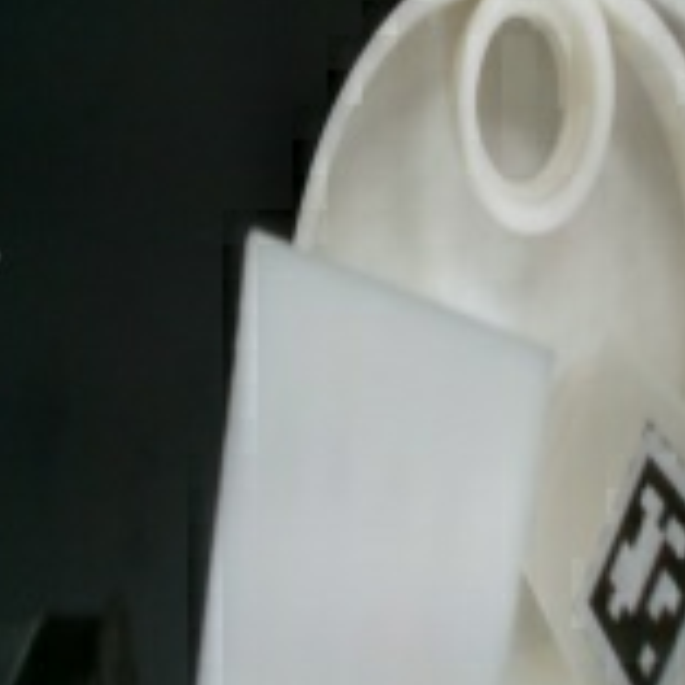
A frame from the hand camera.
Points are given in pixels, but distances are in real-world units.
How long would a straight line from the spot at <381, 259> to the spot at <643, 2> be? Close to 2.7 inches.
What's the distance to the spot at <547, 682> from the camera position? Estimated at 6.4 inches.
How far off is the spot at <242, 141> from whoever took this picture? The camera is 7.0 inches from the spot at <242, 141>.
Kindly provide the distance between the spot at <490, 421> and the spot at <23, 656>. Approximately 2.1 inches.
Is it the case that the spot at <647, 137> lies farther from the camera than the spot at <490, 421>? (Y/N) Y.
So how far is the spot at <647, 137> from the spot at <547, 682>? The distance is about 3.0 inches.
